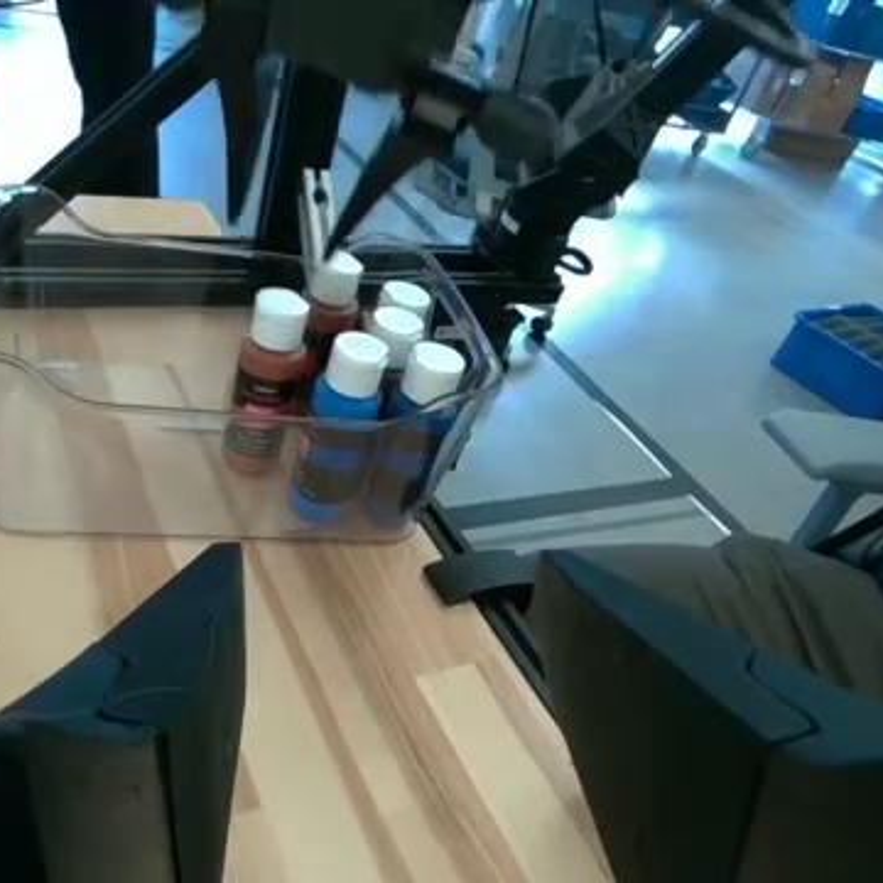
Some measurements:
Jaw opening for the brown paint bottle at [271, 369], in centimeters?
3.4 centimeters.
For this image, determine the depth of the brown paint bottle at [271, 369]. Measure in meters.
0.396 meters.
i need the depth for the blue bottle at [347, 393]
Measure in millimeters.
379 millimeters.
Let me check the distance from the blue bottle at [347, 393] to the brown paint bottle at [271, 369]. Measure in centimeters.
4.4 centimeters.
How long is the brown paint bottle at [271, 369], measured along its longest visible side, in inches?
3.6 inches.
